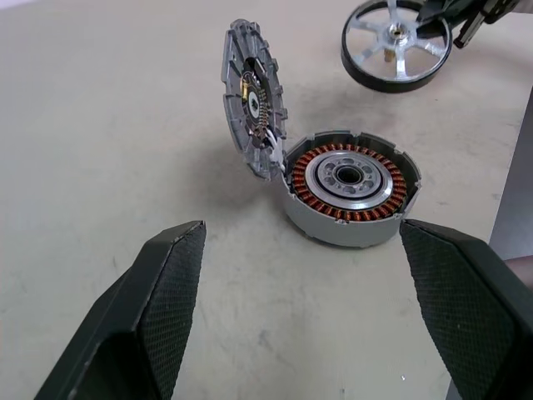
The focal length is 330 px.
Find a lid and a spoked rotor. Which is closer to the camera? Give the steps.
Lid: at (256, 114), depth ~ 17.8 cm
Spoked rotor: at (396, 32), depth ~ 22.7 cm
Depths: 17.8 < 22.7
Closer: lid
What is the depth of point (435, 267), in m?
0.083
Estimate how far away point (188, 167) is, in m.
0.244
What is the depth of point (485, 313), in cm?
6.3
